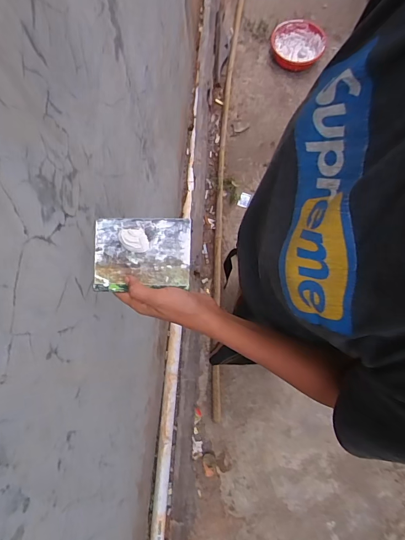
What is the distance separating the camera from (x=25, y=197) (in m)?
0.366

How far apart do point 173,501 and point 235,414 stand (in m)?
0.358

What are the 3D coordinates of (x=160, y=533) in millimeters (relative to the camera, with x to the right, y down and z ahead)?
(-140, 871, 1169)

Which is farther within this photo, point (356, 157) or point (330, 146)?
point (330, 146)

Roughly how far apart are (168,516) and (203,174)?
1.338 metres

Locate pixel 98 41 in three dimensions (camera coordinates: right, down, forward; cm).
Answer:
(-15.6, -34.3, 53.2)

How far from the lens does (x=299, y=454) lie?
4.231 feet

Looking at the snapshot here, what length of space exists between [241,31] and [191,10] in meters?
0.285

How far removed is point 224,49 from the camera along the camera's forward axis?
1.816 meters

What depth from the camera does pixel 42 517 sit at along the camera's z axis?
0.445 metres

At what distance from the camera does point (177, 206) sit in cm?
133.5

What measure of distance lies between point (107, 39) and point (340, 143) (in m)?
0.471

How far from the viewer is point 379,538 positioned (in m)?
1.225

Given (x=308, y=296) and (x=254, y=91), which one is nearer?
(x=308, y=296)

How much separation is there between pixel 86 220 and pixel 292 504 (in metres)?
1.243

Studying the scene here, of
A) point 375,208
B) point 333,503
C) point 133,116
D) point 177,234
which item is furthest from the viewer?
point 333,503

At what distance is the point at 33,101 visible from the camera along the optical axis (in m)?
0.370

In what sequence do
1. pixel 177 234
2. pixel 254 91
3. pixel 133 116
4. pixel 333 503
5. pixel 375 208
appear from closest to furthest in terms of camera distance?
pixel 375 208, pixel 177 234, pixel 133 116, pixel 333 503, pixel 254 91

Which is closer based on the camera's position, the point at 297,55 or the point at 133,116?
the point at 133,116

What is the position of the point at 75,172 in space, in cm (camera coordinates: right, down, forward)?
(-17.1, -13.1, 47.6)

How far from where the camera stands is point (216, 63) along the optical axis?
1.776 meters

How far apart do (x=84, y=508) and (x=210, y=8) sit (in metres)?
2.184

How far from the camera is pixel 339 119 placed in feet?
0.914
